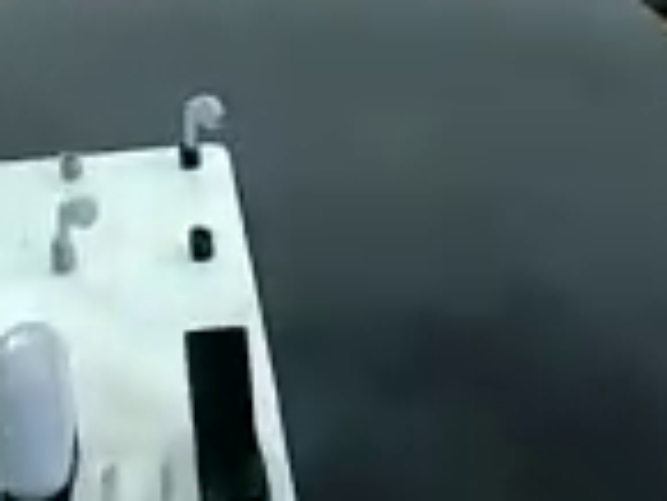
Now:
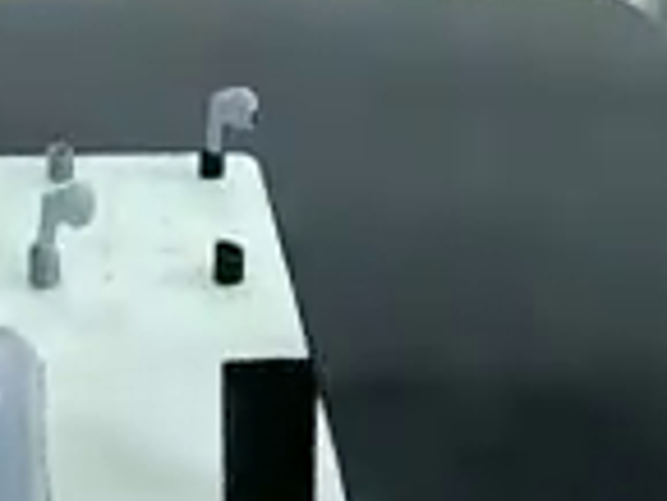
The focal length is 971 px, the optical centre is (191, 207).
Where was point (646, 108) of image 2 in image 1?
[569, 67]
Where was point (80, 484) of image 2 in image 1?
[97, 419]
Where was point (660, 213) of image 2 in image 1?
[561, 172]
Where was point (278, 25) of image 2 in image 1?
[255, 13]
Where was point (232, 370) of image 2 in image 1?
[192, 336]
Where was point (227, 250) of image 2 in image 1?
[200, 234]
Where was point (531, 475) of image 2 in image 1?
[419, 397]
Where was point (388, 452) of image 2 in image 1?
[315, 384]
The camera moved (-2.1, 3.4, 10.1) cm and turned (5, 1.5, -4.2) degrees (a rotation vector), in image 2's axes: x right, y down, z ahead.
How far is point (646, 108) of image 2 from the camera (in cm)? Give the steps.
Same point in image 1: (569, 67)
Lens distortion: too large to triangulate
Estimated depth ~ 49.6 cm
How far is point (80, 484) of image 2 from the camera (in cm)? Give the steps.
Same point in image 1: (97, 419)
Lens distortion: too large to triangulate
Estimated depth ~ 22.7 cm
